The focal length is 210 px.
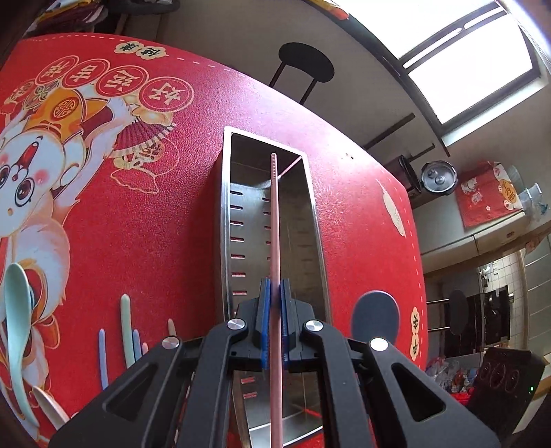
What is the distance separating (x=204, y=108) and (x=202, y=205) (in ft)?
0.453

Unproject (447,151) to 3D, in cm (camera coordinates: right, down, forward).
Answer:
(128.8, -57.8, 109.3)

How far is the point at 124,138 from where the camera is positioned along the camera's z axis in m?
0.157

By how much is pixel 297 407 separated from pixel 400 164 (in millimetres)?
1233

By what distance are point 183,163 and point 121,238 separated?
93 mm

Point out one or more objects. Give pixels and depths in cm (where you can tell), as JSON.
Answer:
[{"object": "steel tray", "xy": [227, 207], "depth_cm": 15.1}, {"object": "red tabletop", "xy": [165, 214], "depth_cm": 16.3}, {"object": "loose utensils", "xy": [127, 331], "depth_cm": 11.1}, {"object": "pink chopstick", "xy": [274, 221]}]

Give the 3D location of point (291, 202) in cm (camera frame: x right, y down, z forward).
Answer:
(1.9, -2.8, 22.6)

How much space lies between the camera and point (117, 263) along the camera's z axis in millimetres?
127

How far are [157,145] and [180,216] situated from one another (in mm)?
81

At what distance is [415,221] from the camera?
1.534m

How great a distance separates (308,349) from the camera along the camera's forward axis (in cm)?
7.1

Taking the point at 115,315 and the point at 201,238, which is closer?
the point at 115,315

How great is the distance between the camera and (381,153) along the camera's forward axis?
1282mm

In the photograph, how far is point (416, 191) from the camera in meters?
1.021

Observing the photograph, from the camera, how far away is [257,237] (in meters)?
0.205

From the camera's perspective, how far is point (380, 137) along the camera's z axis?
3.793ft

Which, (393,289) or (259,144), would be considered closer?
(259,144)

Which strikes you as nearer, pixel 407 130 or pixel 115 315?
pixel 115 315
